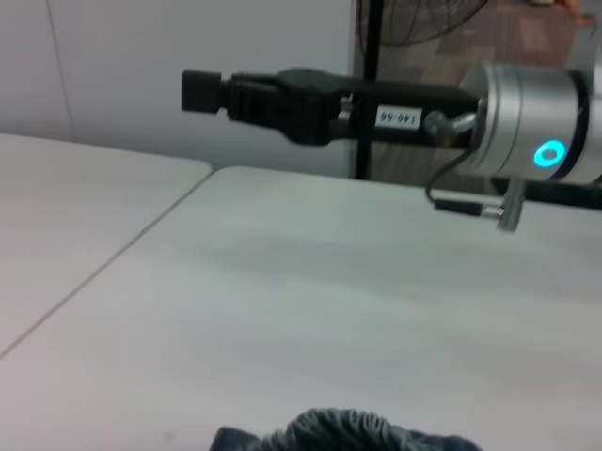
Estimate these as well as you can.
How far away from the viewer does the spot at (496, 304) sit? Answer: approximately 446 millimetres
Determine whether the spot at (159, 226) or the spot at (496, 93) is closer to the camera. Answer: the spot at (496, 93)
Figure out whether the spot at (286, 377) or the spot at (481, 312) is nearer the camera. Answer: the spot at (286, 377)
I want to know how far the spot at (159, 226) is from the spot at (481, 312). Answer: approximately 305 millimetres
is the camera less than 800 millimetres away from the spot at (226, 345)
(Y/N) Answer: Y
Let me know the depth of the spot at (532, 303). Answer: approximately 447 millimetres
